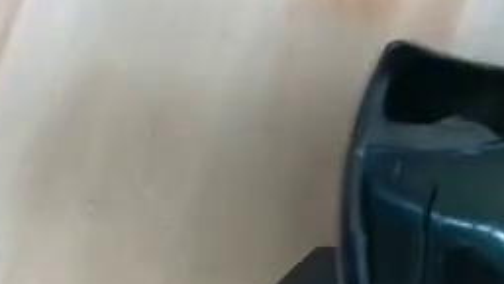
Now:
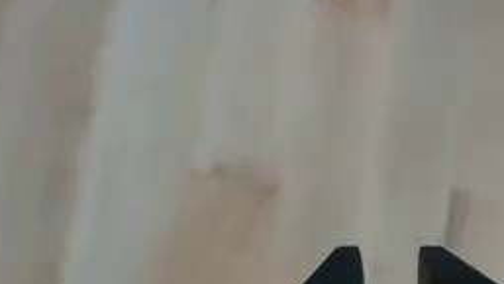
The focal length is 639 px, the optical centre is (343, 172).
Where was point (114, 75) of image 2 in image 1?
out of view
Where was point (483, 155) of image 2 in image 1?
out of view
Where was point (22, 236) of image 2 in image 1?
out of view
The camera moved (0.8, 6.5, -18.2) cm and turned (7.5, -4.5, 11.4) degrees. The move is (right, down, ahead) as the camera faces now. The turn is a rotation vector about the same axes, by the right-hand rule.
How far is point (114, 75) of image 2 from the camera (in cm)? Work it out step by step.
Match in image 1: out of view, so can't triangulate
Estimated depth ≈ 28.9 cm
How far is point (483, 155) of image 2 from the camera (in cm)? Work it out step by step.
Match in image 1: out of view, so can't triangulate
Estimated depth ≈ 33.7 cm
